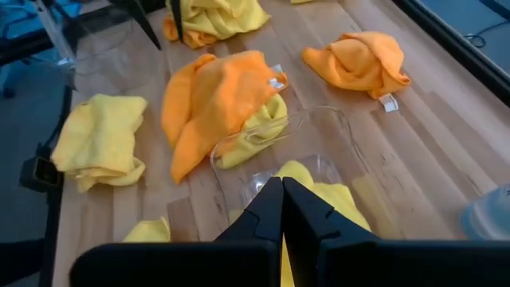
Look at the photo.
Operator: If this image were projected onto a thin translucent screen, which side of the bottle seen at 486,214 would the white tag seen at 386,100 seem to be on, right or left, to someone standing beside the projector?
Robot: left
Operator: Stitching this image onto the left end of a panorama, would the white tag seen at 386,100 sit nearer the stitch line than the far edge?
Robot: yes
